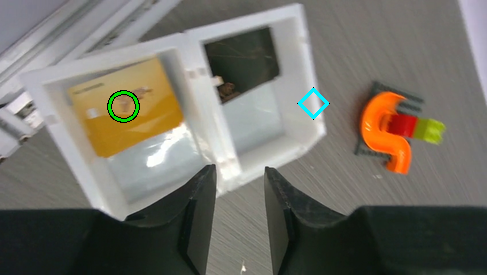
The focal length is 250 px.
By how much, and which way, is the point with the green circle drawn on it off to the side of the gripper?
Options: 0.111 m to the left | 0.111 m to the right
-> 0.111 m to the left
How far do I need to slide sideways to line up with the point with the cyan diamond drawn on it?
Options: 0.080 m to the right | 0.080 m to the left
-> 0.080 m to the right
